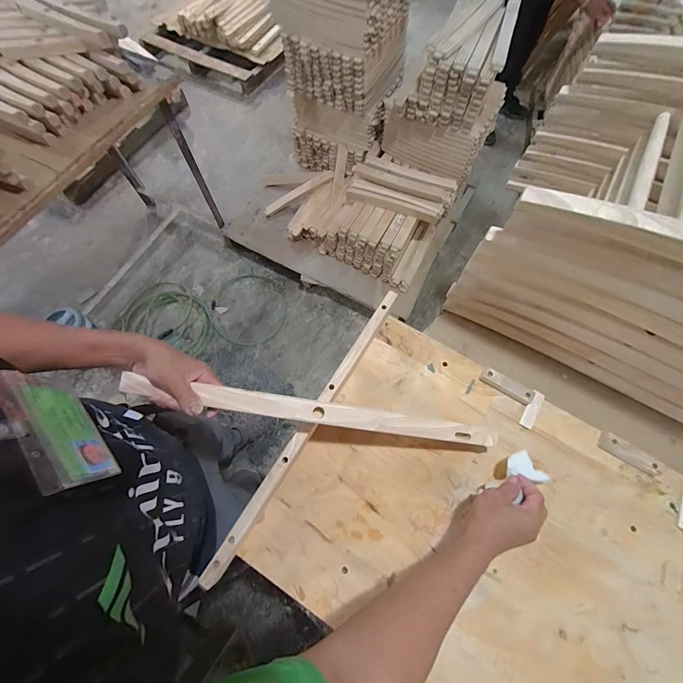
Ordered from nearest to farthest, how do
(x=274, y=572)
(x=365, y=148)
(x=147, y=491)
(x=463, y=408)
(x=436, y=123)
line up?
(x=147, y=491) < (x=274, y=572) < (x=463, y=408) < (x=436, y=123) < (x=365, y=148)

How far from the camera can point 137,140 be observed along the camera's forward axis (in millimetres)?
1882

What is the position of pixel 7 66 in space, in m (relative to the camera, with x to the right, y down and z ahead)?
(-0.888, -0.731, 0.865)

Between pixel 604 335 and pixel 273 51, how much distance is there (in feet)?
8.45

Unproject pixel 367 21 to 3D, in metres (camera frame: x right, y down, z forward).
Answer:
(0.088, -1.076, 1.095)

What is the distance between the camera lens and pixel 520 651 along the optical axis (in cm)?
47.7

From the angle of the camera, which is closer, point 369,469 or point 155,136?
point 369,469

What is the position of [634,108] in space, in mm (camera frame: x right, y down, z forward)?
(557, -442, 618)

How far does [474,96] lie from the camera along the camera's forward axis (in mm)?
1169

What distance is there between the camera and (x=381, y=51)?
125.3 cm

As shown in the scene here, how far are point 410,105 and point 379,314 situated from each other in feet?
3.60

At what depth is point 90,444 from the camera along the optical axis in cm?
27.5

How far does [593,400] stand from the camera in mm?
663

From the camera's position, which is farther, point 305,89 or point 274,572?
point 305,89

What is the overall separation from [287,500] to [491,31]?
163.0 cm

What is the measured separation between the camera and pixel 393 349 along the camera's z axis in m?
0.65

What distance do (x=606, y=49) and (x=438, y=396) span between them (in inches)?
27.00

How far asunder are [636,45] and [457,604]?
90.8 cm

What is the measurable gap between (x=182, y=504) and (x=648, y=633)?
2.295 ft

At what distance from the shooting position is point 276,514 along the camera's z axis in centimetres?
54.4

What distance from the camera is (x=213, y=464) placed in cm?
72.8

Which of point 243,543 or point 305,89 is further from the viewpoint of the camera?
point 305,89

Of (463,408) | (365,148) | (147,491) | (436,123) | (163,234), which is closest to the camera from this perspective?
(147,491)
